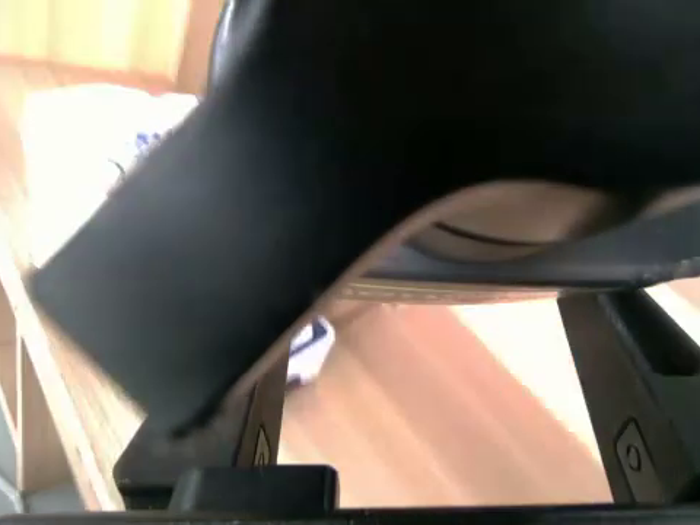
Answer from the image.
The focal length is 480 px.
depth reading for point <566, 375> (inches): 21
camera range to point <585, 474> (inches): 20
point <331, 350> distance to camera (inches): 21
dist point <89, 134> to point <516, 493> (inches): 23
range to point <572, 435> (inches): 21
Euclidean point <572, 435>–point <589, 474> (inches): 2
